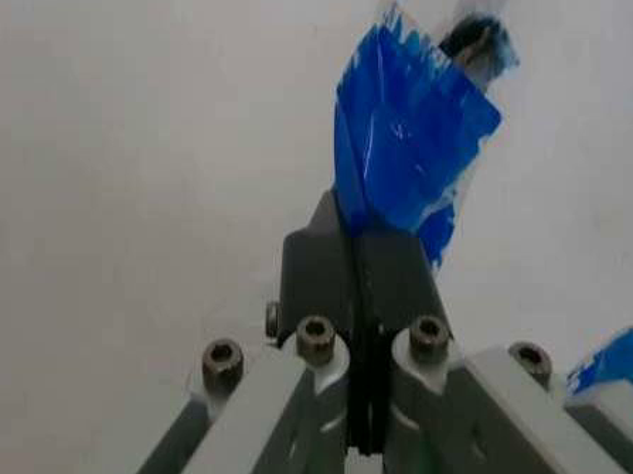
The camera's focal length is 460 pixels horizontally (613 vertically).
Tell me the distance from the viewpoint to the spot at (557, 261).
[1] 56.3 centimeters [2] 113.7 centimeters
[1]
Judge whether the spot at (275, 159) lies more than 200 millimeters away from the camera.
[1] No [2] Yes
[2]
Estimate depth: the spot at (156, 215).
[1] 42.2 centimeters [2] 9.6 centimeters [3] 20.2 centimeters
[1]
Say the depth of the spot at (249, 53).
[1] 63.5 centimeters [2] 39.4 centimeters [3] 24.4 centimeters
[2]
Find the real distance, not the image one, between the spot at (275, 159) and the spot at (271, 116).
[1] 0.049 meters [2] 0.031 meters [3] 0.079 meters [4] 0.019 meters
[2]
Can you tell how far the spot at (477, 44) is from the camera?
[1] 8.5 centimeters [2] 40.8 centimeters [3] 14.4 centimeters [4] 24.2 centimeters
[2]
